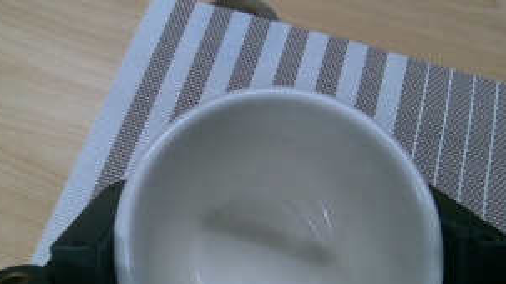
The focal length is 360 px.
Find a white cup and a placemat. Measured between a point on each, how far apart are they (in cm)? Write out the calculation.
White cup: at (278, 238), depth ≈ 9.5 cm
Placemat: at (491, 136), depth ≈ 19.0 cm
Offset in the image plane ≈ 13.0 cm
Depth offset = 19.0 − 9.5 = 9.5 cm
Distance = √(offset in the image plane² + depth offset²) = √(13.0² + 9.5²) = 16.1 cm
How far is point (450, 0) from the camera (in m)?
0.216
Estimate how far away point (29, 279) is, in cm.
6.4
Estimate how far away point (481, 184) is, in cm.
18.3
